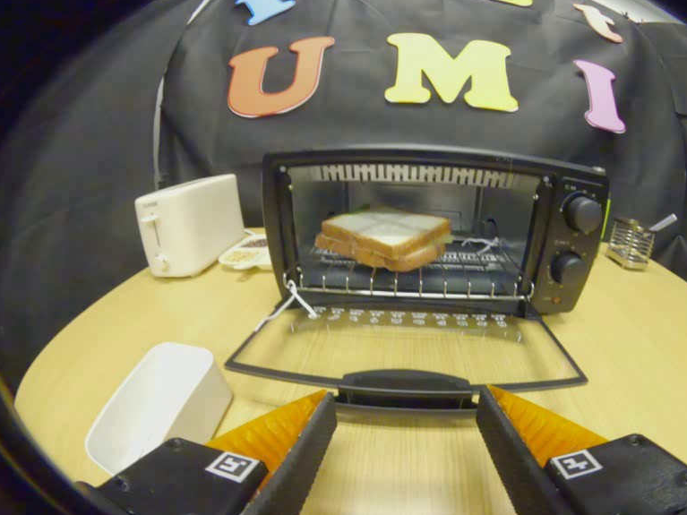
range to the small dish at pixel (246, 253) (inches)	19.7
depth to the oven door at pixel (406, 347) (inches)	9.4
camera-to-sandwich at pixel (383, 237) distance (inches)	10.2
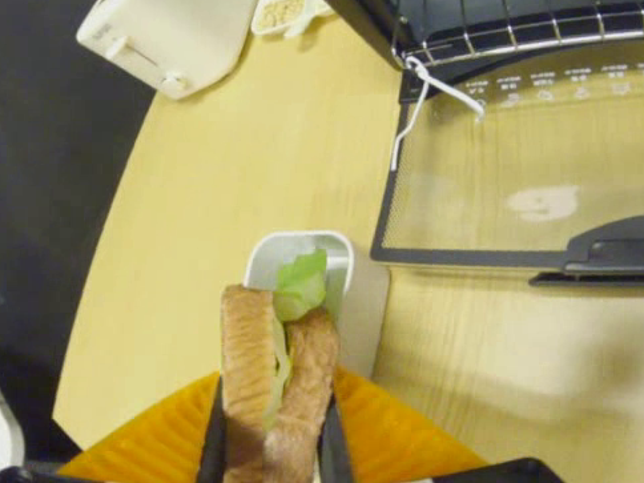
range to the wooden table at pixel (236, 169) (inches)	14.6
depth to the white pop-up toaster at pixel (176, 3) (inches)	13.2
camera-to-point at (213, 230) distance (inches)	14.0
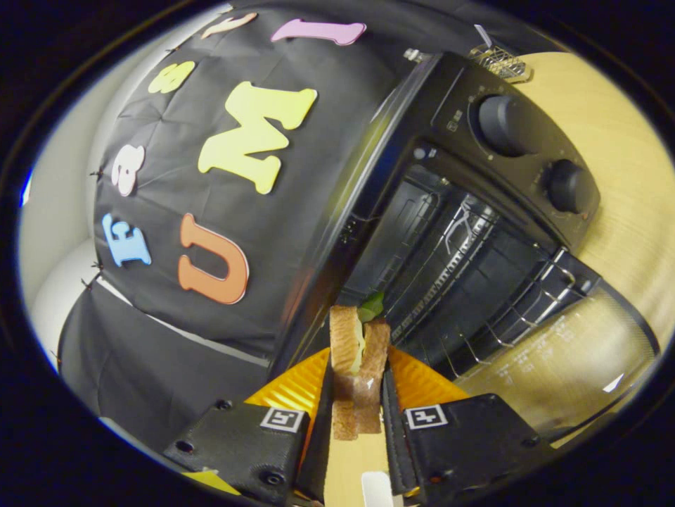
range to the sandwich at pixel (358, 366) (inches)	4.4
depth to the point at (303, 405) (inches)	3.1
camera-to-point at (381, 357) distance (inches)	4.5
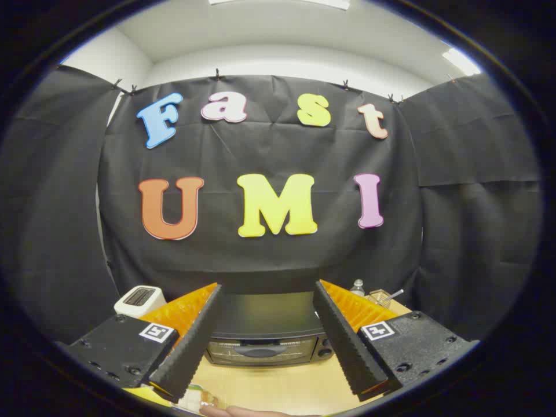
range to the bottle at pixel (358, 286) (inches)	21.1
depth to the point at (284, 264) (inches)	30.1
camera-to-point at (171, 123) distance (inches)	30.0
